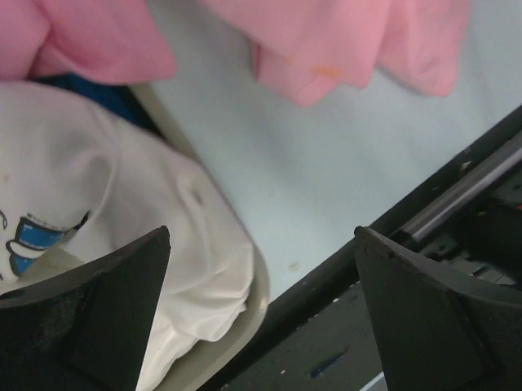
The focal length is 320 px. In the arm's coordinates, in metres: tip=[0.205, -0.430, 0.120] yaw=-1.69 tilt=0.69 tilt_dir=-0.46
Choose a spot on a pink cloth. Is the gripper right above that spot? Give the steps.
Pink cloth: pixel (108, 41)
Where the gripper would land: (224, 188)
Gap right in the picture ≈ -0.063 m
Gap up in the picture ≈ 0.089 m
Picture right, in the arm's axes = (cos(yaw), sin(yaw)) = (cos(-1.69), sin(-1.69)) = (-0.119, -0.993)
Picture up, in the arm's axes = (-sin(yaw), cos(yaw)) = (0.993, -0.119)
Move = gap right × picture right + gap up × picture up = -0.063 × (-0.119, -0.993) + 0.089 × (0.993, -0.119) = (0.096, 0.052) m
Target = tip + move = (0.205, -0.430) + (0.096, 0.052) = (0.301, -0.378) m
Distance to move = √(0.096² + 0.052²) = 0.109 m
Lined up (within 0.02 m)? 0.109 ≥ 0.02, so no
